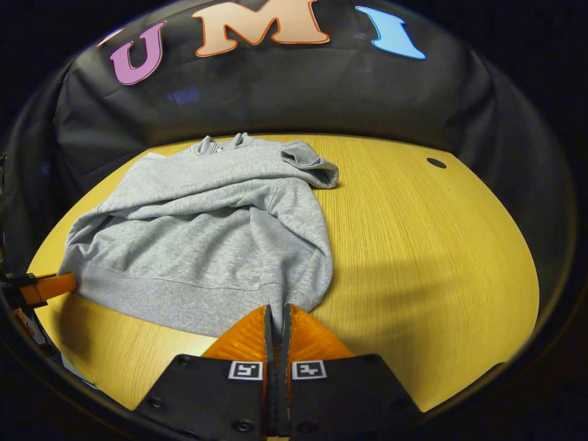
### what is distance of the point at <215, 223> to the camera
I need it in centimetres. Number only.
22

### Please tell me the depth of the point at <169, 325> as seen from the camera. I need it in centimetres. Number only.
13

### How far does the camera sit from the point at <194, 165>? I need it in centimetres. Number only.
30

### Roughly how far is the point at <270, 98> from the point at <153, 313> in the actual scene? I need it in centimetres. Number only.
57

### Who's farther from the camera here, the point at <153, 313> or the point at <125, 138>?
point at <125, 138>

